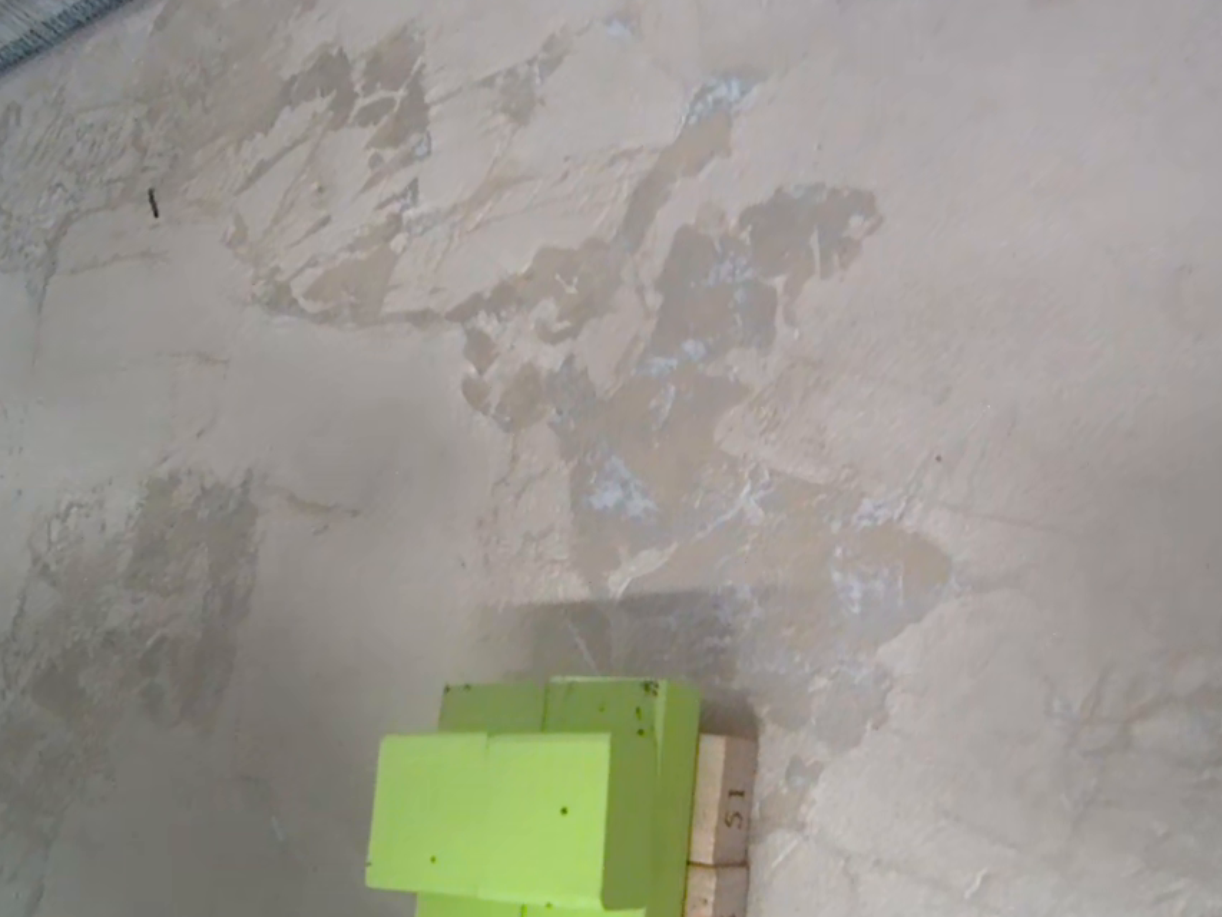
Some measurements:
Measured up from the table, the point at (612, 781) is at 0.044 metres.
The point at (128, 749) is 0.000 metres above the table.
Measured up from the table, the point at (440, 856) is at 0.045 metres.
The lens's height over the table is 0.191 metres.
